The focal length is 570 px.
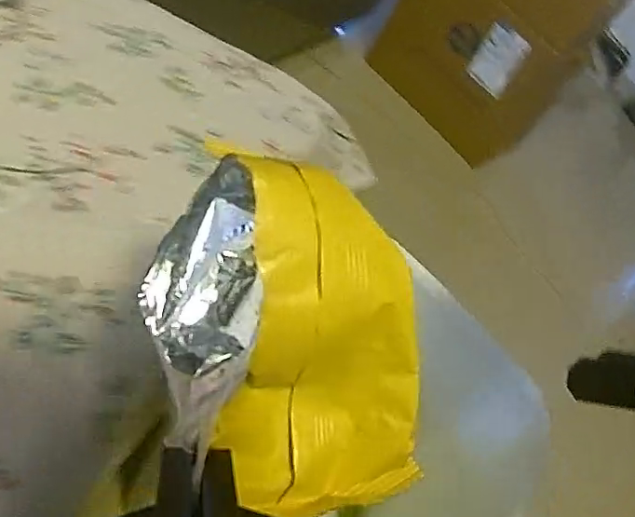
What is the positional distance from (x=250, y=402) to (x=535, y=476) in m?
0.29

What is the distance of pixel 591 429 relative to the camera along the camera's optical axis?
841 millimetres

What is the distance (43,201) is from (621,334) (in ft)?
3.70

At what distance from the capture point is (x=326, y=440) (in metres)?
0.13

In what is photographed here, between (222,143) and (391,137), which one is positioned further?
(391,137)

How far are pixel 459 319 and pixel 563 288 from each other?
72.9 cm

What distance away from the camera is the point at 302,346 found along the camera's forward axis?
126 mm

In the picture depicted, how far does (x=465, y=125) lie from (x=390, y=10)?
331 mm

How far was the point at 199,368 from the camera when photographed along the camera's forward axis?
0.12m

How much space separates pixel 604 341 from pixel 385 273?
1.03 meters

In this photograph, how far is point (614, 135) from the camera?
6.172 feet

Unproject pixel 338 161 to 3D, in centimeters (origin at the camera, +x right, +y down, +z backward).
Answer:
(1.6, -7.0, -41.1)

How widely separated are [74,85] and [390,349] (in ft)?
0.82

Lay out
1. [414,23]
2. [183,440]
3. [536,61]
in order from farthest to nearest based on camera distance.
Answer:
[414,23]
[536,61]
[183,440]

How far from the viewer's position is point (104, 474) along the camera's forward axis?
7.59 inches

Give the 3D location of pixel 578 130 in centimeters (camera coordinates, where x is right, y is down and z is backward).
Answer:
(83.4, -41.0, -164.8)

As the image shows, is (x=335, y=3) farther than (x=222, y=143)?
Yes

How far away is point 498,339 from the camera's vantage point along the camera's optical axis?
2.748 feet

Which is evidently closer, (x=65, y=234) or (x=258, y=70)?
(x=65, y=234)

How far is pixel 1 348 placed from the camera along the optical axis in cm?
18.8

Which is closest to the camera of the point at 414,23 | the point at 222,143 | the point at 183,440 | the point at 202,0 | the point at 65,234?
the point at 183,440

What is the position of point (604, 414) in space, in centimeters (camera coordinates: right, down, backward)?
(51.1, 24.6, -88.1)

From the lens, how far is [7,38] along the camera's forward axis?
298 mm
